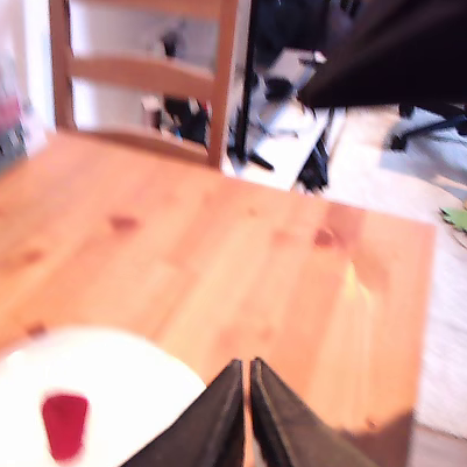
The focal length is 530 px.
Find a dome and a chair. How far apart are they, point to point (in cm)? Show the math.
Dome: pixel (69, 440), depth ~ 30.0 cm
Chair: pixel (144, 62), depth ~ 82.3 cm
Offset in the image plane ~ 41.8 cm
Depth offset = 82.3 - 30.0 = 52.3 cm
Distance = sqrt(offset in the image plane**2 + depth offset**2) = sqrt(41.8**2 + 52.3**2) = 67.0 cm
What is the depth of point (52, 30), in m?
0.848
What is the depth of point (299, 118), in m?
1.630
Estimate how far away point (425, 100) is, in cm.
20.4
